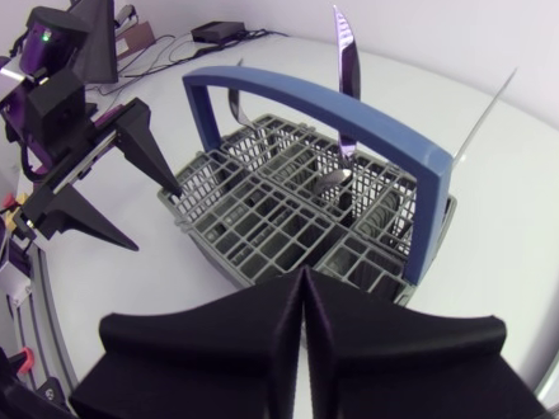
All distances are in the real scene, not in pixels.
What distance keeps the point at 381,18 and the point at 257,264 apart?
0.692 m

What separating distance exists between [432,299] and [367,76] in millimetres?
501

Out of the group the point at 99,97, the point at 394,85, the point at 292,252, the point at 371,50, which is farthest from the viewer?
the point at 99,97

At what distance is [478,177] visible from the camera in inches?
13.55

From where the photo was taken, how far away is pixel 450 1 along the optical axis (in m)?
0.410

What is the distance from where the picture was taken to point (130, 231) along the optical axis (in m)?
0.398

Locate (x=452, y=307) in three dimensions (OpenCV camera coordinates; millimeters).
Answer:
(175, 104, 246)

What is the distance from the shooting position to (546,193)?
0.295 meters

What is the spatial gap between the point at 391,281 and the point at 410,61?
655 millimetres

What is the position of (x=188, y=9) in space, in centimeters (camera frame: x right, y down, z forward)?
(-50.5, -103.3, 119.5)

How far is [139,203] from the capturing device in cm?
43.5

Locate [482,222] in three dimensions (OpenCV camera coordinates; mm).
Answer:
(253, 19, 298)

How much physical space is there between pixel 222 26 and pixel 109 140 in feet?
3.114

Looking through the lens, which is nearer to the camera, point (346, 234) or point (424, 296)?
point (346, 234)

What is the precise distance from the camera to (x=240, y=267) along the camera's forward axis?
0.178 meters

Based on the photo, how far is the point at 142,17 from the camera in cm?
172.6

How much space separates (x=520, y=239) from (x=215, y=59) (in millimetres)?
903

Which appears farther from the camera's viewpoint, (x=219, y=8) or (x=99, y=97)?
(x=219, y=8)

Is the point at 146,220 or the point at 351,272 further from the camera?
the point at 146,220

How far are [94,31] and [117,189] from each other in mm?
681

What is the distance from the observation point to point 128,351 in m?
0.042

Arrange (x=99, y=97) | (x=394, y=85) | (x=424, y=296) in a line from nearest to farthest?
(x=424, y=296) → (x=394, y=85) → (x=99, y=97)

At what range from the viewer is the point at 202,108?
236 millimetres
